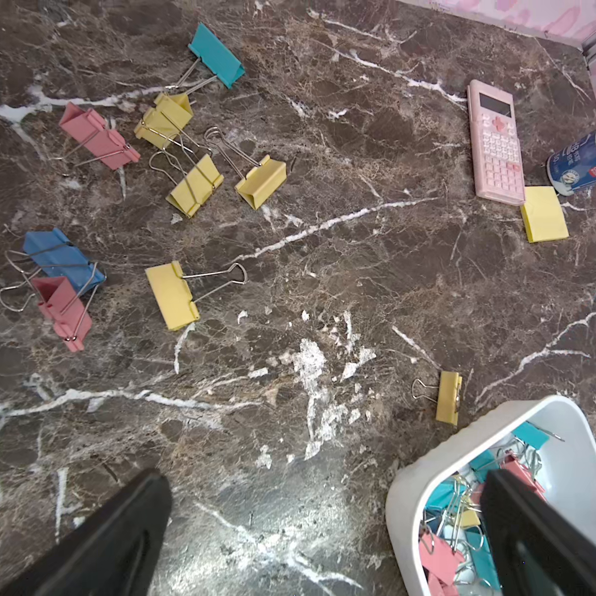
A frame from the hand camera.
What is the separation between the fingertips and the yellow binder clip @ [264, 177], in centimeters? around 28.7 cm
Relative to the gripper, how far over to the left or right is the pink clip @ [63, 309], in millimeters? left: 179 mm
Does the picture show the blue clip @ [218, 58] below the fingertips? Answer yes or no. no
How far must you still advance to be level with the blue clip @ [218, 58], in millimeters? around 338 mm
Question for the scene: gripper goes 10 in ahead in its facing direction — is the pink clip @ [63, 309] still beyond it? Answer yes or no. no
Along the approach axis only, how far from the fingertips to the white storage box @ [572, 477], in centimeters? around 19.0 cm
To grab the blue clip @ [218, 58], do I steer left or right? left
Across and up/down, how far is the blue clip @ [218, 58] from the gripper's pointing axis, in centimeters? left: 10.6 cm / up: 13.6 cm
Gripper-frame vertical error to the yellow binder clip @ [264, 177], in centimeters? up: 3.8 cm
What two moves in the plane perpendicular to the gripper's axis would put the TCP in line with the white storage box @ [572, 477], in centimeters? right: 28.2 cm / down: 25.5 cm
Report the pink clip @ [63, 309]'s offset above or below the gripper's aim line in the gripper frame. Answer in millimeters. down: 22 mm
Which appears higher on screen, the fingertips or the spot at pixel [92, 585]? the fingertips
